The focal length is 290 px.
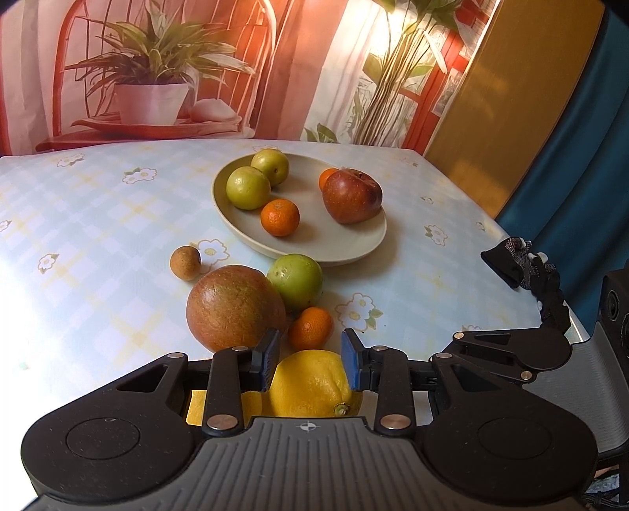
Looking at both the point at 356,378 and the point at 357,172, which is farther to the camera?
the point at 357,172

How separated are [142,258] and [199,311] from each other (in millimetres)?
117

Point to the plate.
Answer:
(354, 246)

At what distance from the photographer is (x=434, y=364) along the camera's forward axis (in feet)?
0.29

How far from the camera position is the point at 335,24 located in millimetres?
416

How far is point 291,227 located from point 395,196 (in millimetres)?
220

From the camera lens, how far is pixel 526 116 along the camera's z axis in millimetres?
571

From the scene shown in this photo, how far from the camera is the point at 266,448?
0.169 ft

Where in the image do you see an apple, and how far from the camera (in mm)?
(352, 195), 291 mm

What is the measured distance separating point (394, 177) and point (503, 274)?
0.24m

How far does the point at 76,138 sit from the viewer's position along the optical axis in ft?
1.27

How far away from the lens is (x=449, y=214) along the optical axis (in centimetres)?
44.8

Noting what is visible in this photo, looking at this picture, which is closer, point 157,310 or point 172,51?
point 157,310

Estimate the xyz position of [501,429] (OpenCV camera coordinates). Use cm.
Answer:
(4.5, 3.8, 4.9)

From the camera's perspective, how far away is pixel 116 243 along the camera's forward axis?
0.766 ft

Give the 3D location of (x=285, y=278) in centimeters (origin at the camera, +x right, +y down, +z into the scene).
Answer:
(-1.6, 1.0, 20.9)

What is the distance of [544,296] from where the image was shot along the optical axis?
344 millimetres

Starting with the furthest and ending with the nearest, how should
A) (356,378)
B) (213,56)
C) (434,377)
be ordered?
1. (213,56)
2. (356,378)
3. (434,377)

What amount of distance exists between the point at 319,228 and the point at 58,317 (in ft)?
0.89

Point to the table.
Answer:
(98, 236)
